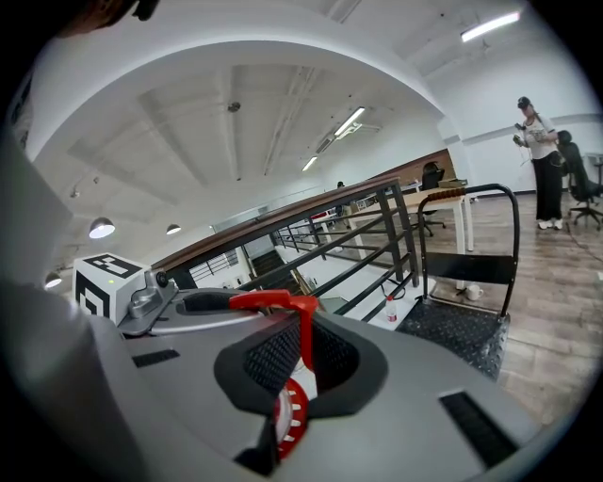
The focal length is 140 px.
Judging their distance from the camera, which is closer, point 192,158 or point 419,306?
point 419,306

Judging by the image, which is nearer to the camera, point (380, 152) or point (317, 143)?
point (380, 152)

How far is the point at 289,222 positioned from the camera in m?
0.587

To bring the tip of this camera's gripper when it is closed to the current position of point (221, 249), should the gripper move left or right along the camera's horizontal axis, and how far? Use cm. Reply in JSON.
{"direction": "left", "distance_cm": 29.9}

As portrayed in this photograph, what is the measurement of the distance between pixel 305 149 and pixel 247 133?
8.144 feet

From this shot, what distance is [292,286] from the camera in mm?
5045

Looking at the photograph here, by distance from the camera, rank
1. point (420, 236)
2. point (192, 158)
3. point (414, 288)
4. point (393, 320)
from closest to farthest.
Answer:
point (420, 236)
point (393, 320)
point (414, 288)
point (192, 158)

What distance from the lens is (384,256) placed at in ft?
6.337

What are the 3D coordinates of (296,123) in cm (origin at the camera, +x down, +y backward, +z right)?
(-330.6, -330.6, -23.4)

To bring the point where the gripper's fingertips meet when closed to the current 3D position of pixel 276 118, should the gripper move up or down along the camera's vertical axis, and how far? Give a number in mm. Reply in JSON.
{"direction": "up", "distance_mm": 3240}

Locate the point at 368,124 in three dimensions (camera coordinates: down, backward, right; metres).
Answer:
(-3.555, -3.378, 1.931)

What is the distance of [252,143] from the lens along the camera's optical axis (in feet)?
12.157

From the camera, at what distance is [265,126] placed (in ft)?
10.331

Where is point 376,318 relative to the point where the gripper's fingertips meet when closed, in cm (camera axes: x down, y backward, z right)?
(49.4, -78.6, 52.0)

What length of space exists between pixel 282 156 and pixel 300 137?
3.935ft

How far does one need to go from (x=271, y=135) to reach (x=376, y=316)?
487.3 centimetres

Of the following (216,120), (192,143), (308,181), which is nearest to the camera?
(216,120)

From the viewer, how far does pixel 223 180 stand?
512.5 cm

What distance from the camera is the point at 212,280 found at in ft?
17.794

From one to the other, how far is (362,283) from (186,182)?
19.388 ft

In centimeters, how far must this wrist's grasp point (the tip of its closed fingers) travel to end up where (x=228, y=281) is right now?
647.7

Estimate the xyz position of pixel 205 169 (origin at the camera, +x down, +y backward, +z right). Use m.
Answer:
(-2.448, -3.955, -3.329)

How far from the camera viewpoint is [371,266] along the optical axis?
1.674 meters

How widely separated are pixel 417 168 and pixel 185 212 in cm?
829.2

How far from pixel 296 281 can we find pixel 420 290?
4.572 metres

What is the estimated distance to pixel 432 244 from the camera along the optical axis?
1.618m

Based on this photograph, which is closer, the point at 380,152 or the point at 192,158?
the point at 192,158
